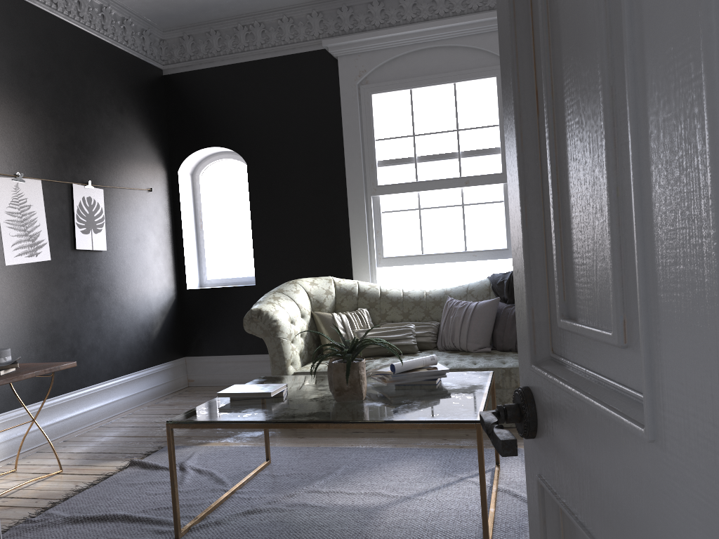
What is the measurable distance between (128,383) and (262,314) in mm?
1911

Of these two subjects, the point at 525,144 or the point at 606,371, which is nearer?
the point at 606,371

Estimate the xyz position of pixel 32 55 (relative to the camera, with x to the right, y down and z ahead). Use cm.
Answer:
(-264, -183, 503)

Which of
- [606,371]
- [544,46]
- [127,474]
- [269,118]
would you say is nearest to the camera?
[606,371]

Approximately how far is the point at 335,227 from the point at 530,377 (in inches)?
220

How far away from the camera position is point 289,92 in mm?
6519

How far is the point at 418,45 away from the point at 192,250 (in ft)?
10.9

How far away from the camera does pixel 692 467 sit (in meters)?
0.48

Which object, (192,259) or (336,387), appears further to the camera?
(192,259)

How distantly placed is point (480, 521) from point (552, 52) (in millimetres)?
2524

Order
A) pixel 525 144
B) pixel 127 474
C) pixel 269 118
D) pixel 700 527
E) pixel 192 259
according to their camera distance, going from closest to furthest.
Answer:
1. pixel 700 527
2. pixel 525 144
3. pixel 127 474
4. pixel 269 118
5. pixel 192 259

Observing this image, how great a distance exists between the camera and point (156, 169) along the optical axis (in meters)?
6.66

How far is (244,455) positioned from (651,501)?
3869mm

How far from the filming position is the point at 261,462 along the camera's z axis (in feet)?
13.1

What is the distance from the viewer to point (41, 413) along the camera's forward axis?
4867mm

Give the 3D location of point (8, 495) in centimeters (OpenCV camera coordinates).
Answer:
(-209, 128, 371)

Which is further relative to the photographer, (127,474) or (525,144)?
(127,474)

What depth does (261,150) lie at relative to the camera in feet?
21.7

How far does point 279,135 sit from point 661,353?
6.36m

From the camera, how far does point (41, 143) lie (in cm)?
507

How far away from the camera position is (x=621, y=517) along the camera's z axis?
63 centimetres

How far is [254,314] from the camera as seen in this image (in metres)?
4.92

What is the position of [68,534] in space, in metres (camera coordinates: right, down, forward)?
(-1.43, 1.24, 3.06)
